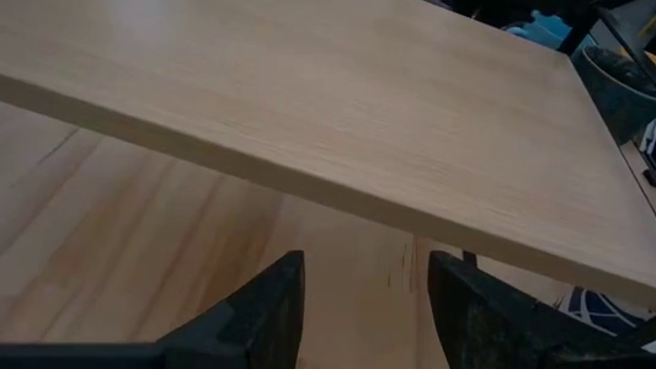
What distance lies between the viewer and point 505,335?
66 mm

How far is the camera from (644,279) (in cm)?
13.5

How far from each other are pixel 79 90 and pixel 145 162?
0.613ft

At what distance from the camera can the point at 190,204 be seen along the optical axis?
0.931 feet

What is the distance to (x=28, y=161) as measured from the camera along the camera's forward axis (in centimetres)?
27.3

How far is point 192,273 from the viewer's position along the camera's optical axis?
0.25 m

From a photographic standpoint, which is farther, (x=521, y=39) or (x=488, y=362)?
(x=521, y=39)

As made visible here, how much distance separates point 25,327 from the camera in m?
0.20

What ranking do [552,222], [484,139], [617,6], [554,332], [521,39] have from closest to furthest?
[554,332], [552,222], [484,139], [521,39], [617,6]

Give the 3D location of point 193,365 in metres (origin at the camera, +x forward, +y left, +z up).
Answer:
(0.040, 0.014, -0.019)

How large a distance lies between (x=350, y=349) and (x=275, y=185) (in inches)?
6.15

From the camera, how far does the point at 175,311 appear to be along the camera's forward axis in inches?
9.06

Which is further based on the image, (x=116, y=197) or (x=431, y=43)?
(x=116, y=197)

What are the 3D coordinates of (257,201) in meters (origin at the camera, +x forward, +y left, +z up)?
(0.303, 0.053, -0.013)

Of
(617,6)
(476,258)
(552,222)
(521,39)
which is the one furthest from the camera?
(617,6)

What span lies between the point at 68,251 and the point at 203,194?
0.09 metres

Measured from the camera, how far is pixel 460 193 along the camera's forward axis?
0.459ft

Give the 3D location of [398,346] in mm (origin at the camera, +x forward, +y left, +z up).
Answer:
(254, -46, -106)

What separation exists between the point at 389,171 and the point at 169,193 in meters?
0.20

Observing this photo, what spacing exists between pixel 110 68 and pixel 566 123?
207 millimetres

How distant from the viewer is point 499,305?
0.07 m

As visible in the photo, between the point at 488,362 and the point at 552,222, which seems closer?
the point at 488,362

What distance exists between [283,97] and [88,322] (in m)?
0.17
